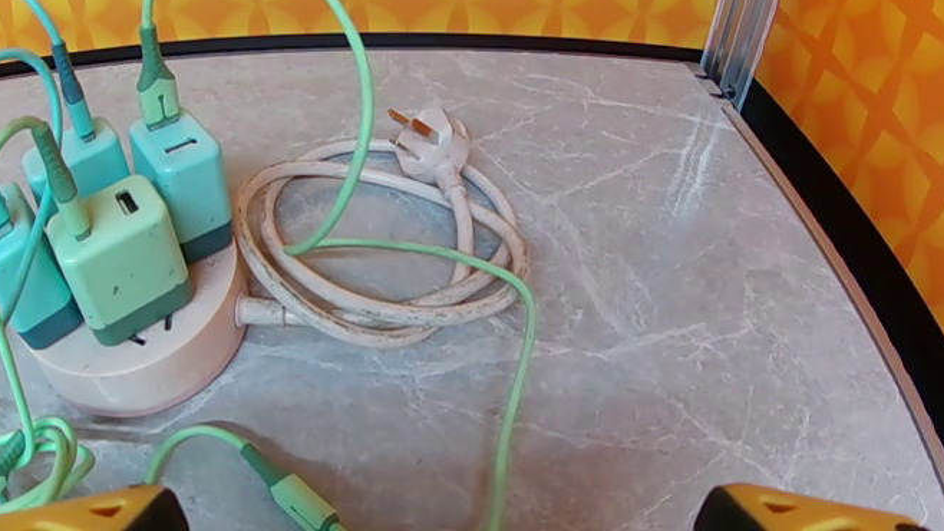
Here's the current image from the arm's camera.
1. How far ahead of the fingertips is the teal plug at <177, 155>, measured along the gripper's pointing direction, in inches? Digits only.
4.7
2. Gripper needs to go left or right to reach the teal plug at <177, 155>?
left
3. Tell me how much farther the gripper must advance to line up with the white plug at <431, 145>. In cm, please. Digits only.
20.9
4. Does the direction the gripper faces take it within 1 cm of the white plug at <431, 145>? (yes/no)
no
